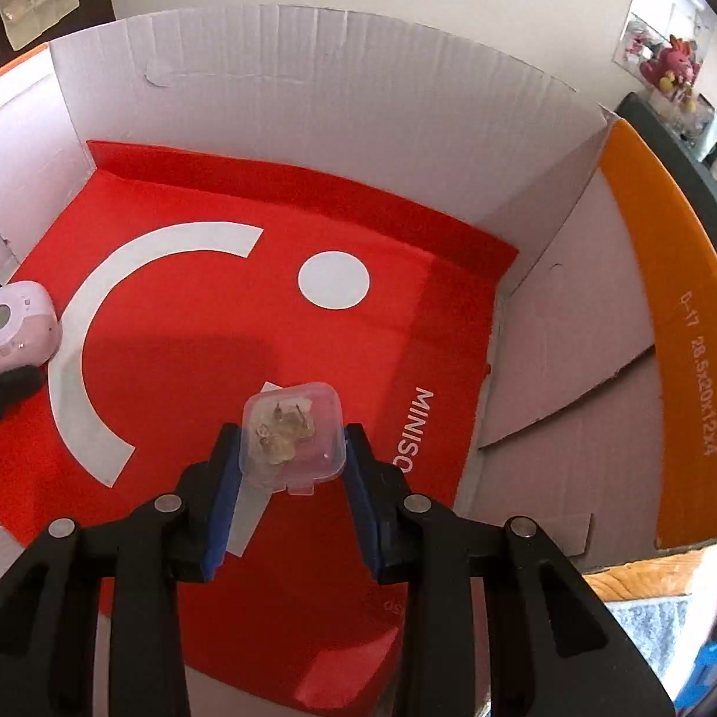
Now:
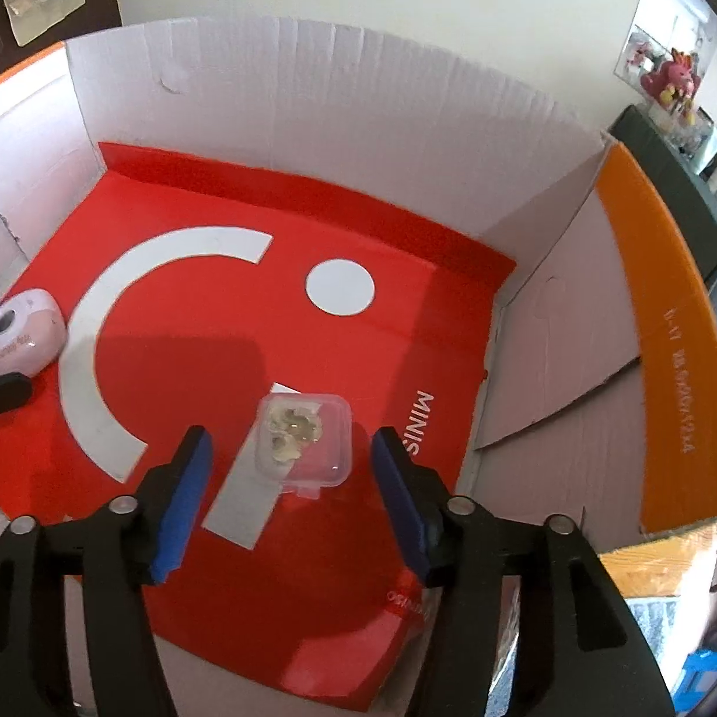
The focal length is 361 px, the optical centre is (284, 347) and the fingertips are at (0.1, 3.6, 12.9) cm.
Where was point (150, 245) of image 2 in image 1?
[138, 243]
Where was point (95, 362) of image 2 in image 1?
[83, 365]
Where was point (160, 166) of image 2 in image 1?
[148, 162]
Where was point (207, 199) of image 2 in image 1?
[196, 194]
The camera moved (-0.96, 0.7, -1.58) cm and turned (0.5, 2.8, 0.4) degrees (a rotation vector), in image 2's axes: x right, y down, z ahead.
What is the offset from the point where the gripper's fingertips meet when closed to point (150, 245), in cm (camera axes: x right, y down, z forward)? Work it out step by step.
In image 1: (138, 243)
Lens distortion: large, but it has little effect on this depth
Corrected for the turn = (138, 243) rotated by (-0.5, -2.8, -0.4) degrees = (117, 245)
Disparity in x = 117 - 150 = -33 px
Pixels from centre = 117 - 284 = -167 px
Depth = (focal length * move right - pixels from centre * move ahead) / disparity = (361 * (-0.96) - (-167) * (-1.58)) / (-33) = (-346.56 - 263.86) / (-33) = -610.42 / (-33) = 18.5 cm
Right of the camera ≈ -7.5 cm
Down from the camera ≈ -5.7 cm
Offset = (right, down, depth) - fingertips = (-7.5, -5.7, 18.5) - (0.1, 3.6, 12.9) = (-7.6, -9.3, 5.6) cm
Would closing now pinch that exact spot? no
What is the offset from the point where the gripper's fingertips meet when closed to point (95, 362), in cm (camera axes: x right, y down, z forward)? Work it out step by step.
In image 1: (83, 365)
Lens distortion: too large to triangulate
Depth by eye ≈ 15.2 cm
Right of the camera ≈ -8.8 cm
Down from the camera ≈ 0.7 cm
Offset = (right, down, depth) - fingertips = (-8.8, 0.7, 15.2) - (0.1, 3.6, 12.9) = (-8.9, -2.9, 2.3) cm
Would closing now pinch that exact spot? no
